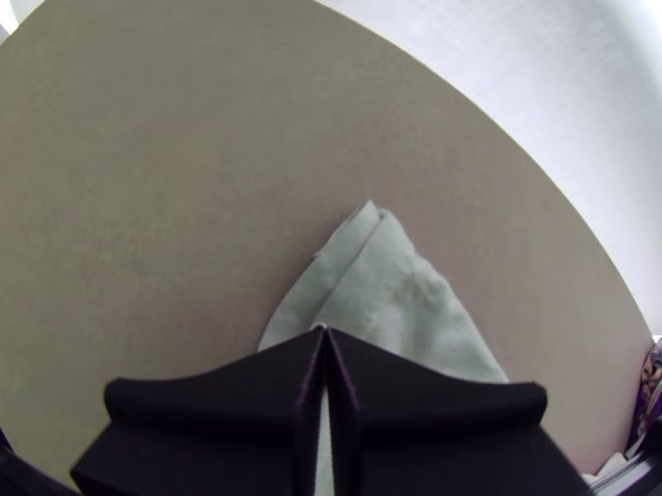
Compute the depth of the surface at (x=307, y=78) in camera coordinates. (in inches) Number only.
6.0
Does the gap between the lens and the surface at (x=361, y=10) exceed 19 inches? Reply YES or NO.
NO
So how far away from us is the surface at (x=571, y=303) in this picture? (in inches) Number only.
8.5
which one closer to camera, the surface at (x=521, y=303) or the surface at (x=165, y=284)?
surface at (x=165, y=284)
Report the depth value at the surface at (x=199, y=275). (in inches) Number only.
4.7
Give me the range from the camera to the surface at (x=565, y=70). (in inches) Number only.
7.4
